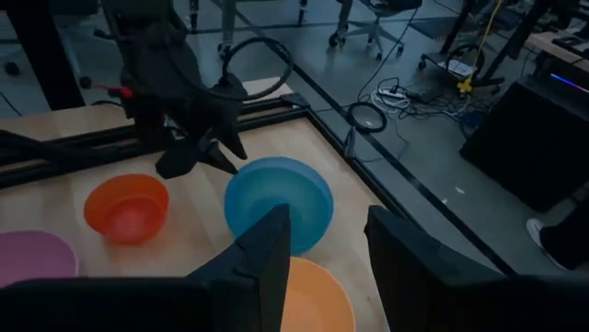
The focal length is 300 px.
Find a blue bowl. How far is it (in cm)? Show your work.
Position in the image: (274, 181)
Edges: (228, 186), (330, 218)
Apparent size = √((330 - 228)² + (218 - 186)²) = 107 px
True size ≈ 17.1 cm
Depth = focal length · true size / apparent size = 300 · 17.1 / 107 = 47.9 cm
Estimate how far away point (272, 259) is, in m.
0.070
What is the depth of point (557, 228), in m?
1.625
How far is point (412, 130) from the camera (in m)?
2.185
